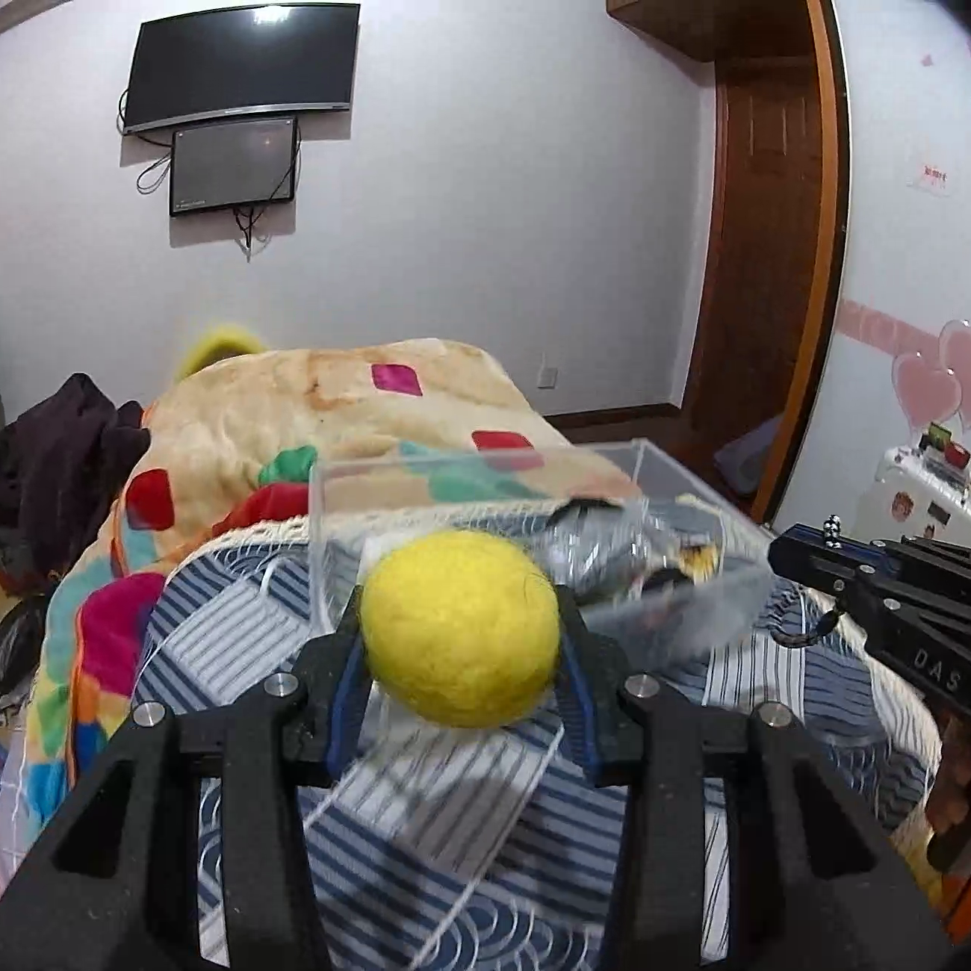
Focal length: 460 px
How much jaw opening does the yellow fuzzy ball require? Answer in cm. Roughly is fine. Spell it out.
four centimetres
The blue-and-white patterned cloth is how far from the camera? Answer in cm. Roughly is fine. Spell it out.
fifteen centimetres
